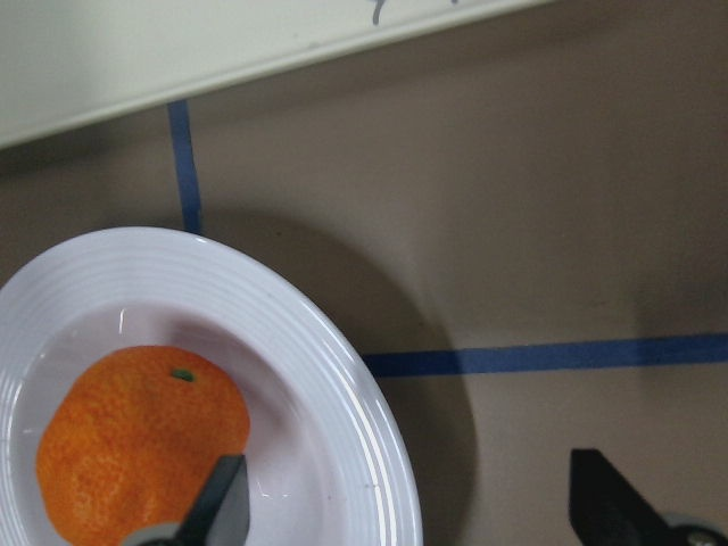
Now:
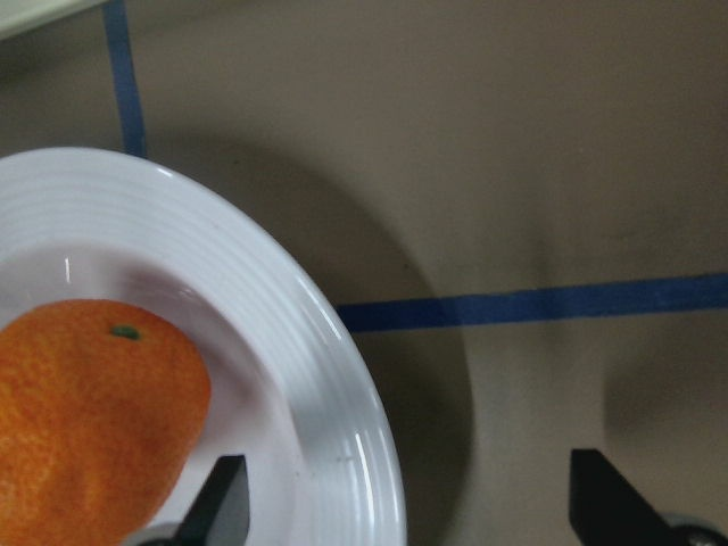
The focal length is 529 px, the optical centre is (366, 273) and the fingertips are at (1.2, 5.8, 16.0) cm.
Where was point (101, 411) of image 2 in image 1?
[161, 440]
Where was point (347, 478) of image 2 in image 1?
[374, 502]
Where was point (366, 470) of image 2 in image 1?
[390, 496]
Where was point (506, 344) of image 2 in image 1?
[504, 389]
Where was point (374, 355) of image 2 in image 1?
[394, 396]
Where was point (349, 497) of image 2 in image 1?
[375, 519]
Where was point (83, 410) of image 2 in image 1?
[147, 438]
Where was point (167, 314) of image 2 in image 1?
[217, 359]
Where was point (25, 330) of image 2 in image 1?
[106, 370]
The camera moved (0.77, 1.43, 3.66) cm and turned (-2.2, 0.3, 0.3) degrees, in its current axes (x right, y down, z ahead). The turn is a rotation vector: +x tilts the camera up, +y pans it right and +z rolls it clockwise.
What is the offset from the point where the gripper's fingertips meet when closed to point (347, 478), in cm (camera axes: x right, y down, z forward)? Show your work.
Match in image 1: (374, 502)
Lens distortion: small
Corrected for the turn = (374, 502) rotated by (2.2, -0.3, -0.3) degrees = (372, 478)
Disparity in x = 372 - 347 = 25 px
Pixels from centre = 372 - 366 = 6 px
Depth = (focal length · move right - pixels from centre · move ahead) / disparity = (529 · 0.77 - 6 · 3.66) / 25 = (407.33 - 21.96) / 25 = 385.37 / 25 = 15.4 cm
Right of the camera = (x - centre x) · depth / focal length = (347 - 366) · 15.4 / 529 = -0.6 cm
Down from the camera = (y - centre y) · depth / focal length = (478 - 273) · 15.4 / 529 = 6.0 cm
Offset = (right, down, depth) - fingertips = (-0.6, 6.0, 15.4) - (1.2, 5.8, 16.0) = (-1.8, 0.2, -0.6) cm
Is that point where the fingertips would close? yes
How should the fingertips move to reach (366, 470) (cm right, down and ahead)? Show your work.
Match in image 1: (390, 496)
Lens distortion: small
Corrected for the turn = (390, 496) rotated by (2.2, -0.3, -0.3) degrees = (388, 472)
Disparity in x = 388 - 366 = 22 px
Pixels from centre = 388 - 366 = 22 px
Depth = (focal length · move right - pixels from centre · move ahead) / disparity = (529 · 0.77 - 22 · 3.66) / 22 = (407.33 - 80.52) / 22 = 326.81 / 22 = 14.9 cm
Right of the camera = (x - centre x) · depth / focal length = (366 - 366) · 14.9 / 529 = 0.0 cm
Down from the camera = (y - centre y) · depth / focal length = (470 - 273) · 14.9 / 529 = 5.5 cm
Offset = (right, down, depth) - fingertips = (0.0, 5.5, 14.9) - (1.2, 5.8, 16.0) = (-1.2, -0.3, -1.1) cm
Is that point where the fingertips would close? yes
